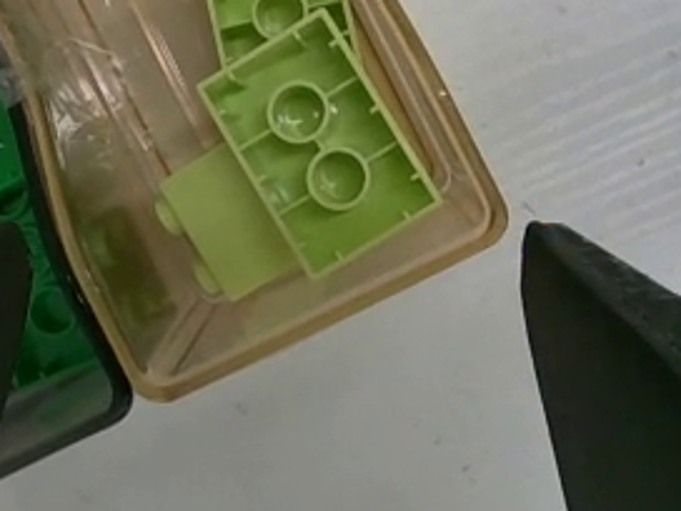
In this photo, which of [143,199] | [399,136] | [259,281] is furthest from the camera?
[143,199]

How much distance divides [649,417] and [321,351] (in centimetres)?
16.6

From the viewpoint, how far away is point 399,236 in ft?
0.658

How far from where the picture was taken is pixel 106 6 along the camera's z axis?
243 mm

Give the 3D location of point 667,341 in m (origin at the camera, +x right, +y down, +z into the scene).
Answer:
(0.031, 0.008, 0.097)

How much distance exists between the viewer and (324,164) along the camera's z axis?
0.674 feet

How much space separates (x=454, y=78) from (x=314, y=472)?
10.9cm

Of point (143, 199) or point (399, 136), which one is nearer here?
point (399, 136)

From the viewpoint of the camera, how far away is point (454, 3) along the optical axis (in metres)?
0.241

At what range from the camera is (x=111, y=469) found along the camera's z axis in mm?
267

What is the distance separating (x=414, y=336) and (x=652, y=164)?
0.074 m

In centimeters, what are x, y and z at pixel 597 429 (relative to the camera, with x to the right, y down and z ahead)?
(2.9, 1.9, 11.4)

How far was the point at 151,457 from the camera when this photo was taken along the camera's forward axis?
266 mm

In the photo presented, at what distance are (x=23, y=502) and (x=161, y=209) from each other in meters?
0.100

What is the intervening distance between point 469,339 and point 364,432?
0.120 feet

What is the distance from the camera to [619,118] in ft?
0.802

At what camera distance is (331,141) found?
0.675ft

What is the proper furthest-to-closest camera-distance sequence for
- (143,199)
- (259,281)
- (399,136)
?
1. (143,199)
2. (259,281)
3. (399,136)

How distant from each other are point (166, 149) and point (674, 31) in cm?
13.1

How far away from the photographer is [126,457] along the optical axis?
266 mm

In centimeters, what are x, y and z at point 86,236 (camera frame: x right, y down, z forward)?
(-5.2, -0.4, 20.1)

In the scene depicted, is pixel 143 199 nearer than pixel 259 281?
No
